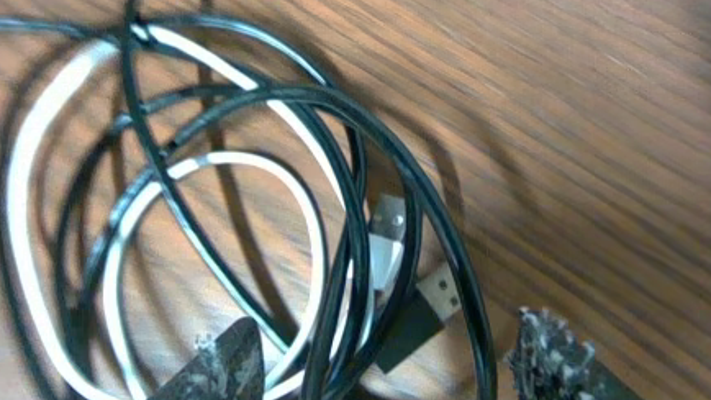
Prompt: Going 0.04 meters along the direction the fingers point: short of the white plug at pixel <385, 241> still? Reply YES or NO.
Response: YES

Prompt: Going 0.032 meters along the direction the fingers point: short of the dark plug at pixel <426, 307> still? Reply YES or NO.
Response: YES

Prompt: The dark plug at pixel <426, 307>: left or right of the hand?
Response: That's right.

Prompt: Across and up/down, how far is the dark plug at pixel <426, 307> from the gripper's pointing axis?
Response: Move the gripper 0.013 meters right and 0.024 meters down.

